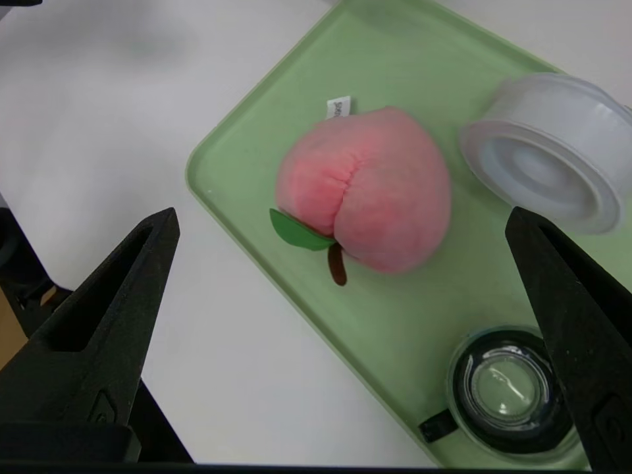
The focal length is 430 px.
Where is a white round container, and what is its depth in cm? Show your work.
Position in the image: (557, 152)
Edge pixels: (494, 93), (625, 205)
Size in the image = sqrt((625 - 494)^2 + (205 - 93)^2) = 172 px
Real size: about 9.6 cm
Depth = focal length * real size / size in the image = 430 * 9.6 / 172 = 24.0 cm
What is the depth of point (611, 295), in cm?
8.6
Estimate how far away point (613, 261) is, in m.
0.283
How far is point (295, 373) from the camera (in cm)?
32.9
